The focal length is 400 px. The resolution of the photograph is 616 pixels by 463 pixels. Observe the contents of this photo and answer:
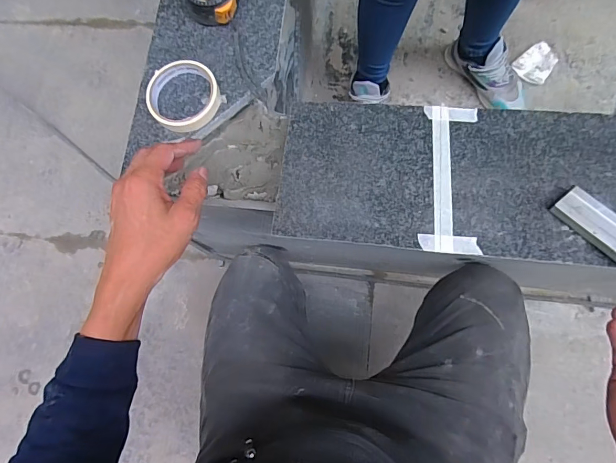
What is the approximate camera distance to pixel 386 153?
0.452 m

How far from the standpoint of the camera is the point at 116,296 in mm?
324

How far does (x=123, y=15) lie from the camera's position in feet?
3.649

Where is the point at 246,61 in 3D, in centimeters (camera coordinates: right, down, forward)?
(-8.1, -22.2, 50.6)

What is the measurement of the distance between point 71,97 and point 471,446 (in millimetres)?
1172

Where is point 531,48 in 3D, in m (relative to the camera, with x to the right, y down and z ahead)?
(0.626, -0.516, 1.137)

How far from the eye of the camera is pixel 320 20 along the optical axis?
1.211 metres

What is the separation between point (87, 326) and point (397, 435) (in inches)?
14.82

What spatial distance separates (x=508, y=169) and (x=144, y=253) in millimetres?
381

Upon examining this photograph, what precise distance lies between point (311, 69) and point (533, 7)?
0.674 m

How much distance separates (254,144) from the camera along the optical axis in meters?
0.499

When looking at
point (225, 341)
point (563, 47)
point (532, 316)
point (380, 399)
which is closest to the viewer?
point (380, 399)

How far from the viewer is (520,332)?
564 mm

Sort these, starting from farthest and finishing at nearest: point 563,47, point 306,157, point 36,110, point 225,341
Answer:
point 563,47 > point 36,110 > point 225,341 > point 306,157

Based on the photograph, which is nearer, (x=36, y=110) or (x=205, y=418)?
(x=205, y=418)

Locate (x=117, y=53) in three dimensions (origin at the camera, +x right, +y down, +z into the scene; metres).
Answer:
(-0.525, -0.489, 1.051)

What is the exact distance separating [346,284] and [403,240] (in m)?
0.439

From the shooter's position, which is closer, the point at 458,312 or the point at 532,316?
the point at 458,312

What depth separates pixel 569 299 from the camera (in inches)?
31.76

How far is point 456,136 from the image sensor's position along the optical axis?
0.454 metres

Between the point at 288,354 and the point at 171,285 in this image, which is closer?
the point at 288,354

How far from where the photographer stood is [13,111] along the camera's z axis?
3.387 feet

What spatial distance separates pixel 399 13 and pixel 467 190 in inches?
23.05
